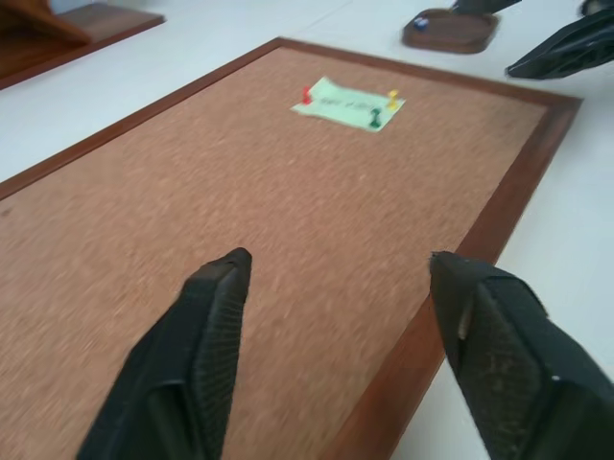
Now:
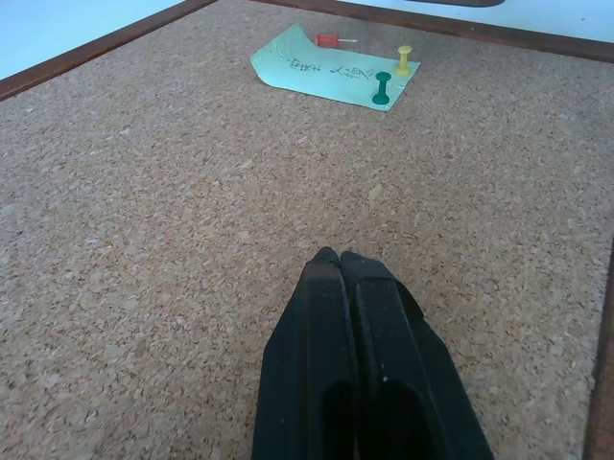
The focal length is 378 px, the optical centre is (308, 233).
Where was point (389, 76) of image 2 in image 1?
[381, 110]
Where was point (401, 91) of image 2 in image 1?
[389, 119]
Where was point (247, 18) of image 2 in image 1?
[294, 65]
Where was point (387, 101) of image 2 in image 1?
[378, 125]
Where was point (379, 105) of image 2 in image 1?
[373, 128]
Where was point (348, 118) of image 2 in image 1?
[353, 136]
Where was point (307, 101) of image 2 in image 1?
[329, 124]
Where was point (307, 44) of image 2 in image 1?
[333, 86]
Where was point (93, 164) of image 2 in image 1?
[205, 159]
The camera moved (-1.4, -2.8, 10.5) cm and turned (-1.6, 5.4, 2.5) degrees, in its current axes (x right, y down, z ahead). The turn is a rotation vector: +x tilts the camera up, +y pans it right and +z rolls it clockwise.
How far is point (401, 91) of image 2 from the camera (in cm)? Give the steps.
Match in image 1: (389, 119)
Lens distortion: small
Corrected for the turn = (389, 119) rotated by (1.6, -5.4, -2.5) degrees = (348, 107)
Parallax in x = 348 - 401 = -53 px
Pixels from centre = 348 - 308 = 40 px
Depth = (focal length * move right - pixels from centre * move ahead) / parallax = (378 * (-1.4) - 40 * 10.5) / (-53) = (-529.2 - 420) / (-53) = -949.2 / (-53) = 17.9 cm
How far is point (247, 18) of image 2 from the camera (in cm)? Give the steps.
Match in image 1: (294, 65)
Lens distortion: small
Corrected for the turn = (294, 65) rotated by (1.6, -5.4, -2.5) degrees = (250, 52)
Parallax in y = 52 - 18 = 34 px
Pixels from centre = 52 - 233 = -181 px
Depth = (focal length * move down - pixels from centre * move ahead) / parallax = (378 * (-2.8) - (-181) * 10.5) / 34 = (-1058.4 - (-1900.5)) / 34 = 842.1 / 34 = 24.8 cm
